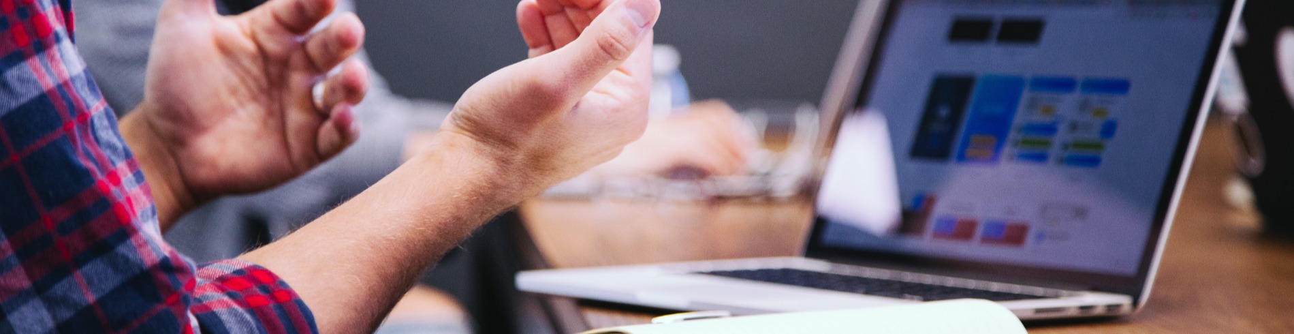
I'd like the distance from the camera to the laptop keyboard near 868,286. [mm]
820 millimeters from the camera.
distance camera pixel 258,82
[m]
Roughly 0.992 meters from the viewpoint.
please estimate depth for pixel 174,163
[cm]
Looks like 98.5 centimeters.
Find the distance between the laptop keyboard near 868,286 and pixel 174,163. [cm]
Estimated: 52.9 centimeters.
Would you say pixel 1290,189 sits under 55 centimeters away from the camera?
Nope.
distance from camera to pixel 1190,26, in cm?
Depth: 83.0 centimeters.
